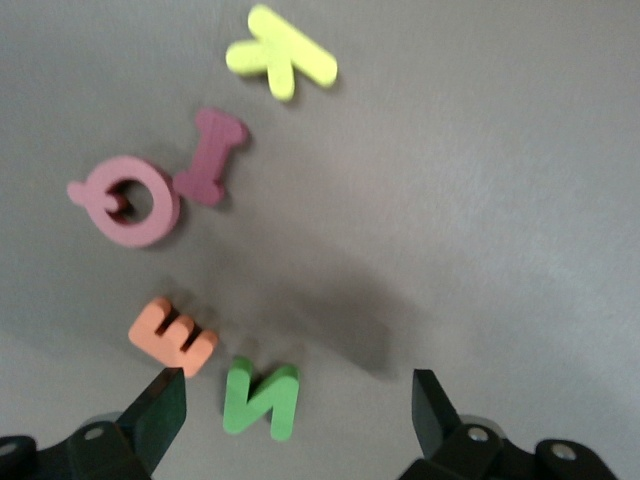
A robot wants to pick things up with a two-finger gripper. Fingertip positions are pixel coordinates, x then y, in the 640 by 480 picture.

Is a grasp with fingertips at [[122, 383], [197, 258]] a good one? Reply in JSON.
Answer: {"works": true}

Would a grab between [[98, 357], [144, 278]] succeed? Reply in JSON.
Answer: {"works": false, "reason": "slips"}

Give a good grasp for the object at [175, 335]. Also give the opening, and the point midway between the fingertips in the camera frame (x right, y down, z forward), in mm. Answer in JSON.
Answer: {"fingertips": [[149, 371], [202, 297]], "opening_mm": 42, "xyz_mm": [-61, 38, 159]}

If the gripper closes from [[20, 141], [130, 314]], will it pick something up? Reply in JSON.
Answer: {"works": false, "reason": "misses"}

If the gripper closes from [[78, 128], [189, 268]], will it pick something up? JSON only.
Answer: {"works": true}

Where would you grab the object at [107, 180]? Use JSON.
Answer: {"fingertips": [[99, 96], [206, 277]]}

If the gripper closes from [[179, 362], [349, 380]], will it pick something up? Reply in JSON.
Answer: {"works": false, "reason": "blocked"}

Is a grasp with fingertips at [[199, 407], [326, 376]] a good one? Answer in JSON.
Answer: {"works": true}

